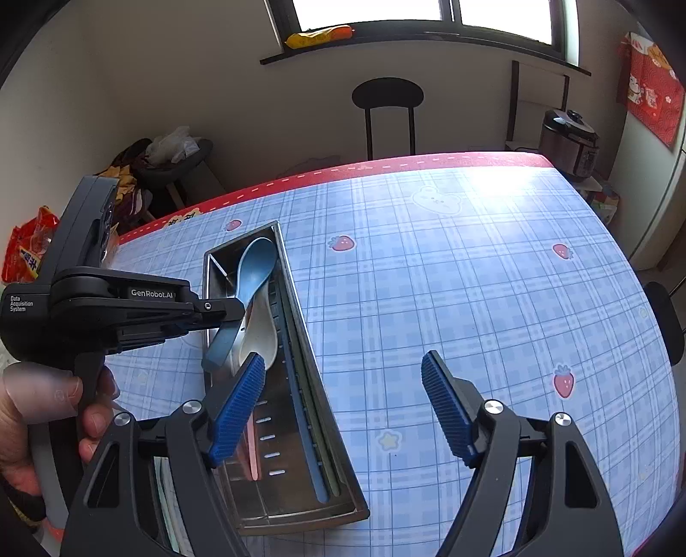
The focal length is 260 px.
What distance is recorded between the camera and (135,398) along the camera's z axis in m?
0.23

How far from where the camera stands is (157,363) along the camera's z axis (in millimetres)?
253

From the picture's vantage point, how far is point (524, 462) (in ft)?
0.44

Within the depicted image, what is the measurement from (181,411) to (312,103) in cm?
112.1

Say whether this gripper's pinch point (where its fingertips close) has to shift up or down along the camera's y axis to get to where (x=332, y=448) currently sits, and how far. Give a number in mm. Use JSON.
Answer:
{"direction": "down", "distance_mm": 69}

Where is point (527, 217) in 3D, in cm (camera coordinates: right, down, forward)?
(24.2, -8.8, 27.2)

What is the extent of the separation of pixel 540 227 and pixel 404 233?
18.4cm

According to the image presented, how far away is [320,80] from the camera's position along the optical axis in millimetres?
797

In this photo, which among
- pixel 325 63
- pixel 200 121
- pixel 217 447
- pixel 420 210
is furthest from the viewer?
pixel 200 121

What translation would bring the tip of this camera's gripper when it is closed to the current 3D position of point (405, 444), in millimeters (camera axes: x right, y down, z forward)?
(47, 84, 40)

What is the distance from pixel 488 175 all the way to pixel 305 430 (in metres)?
0.41

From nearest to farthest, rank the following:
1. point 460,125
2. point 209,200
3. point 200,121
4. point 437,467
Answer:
point 437,467 → point 209,200 → point 200,121 → point 460,125

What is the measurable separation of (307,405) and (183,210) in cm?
45.9

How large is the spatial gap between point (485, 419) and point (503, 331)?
6.68 inches

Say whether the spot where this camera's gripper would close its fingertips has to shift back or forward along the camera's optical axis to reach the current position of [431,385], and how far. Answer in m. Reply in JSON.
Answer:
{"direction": "back", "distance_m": 0.031}

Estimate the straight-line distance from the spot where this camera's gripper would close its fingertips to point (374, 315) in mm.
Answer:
116

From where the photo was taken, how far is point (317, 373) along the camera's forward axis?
17.6cm

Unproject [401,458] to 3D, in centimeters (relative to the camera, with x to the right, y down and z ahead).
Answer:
(4.5, 13.0, 16.3)

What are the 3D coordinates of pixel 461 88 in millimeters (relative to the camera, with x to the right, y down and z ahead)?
(513, -837, 799)

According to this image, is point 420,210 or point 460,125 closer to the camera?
point 420,210

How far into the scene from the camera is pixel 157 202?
0.82 meters

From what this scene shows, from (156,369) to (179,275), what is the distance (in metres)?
0.14

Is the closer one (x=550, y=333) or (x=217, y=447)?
(x=217, y=447)

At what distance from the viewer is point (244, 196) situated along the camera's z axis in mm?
418

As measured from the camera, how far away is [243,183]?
44.84 inches

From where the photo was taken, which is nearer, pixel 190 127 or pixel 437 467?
pixel 437 467

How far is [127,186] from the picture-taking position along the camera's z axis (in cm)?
67.5
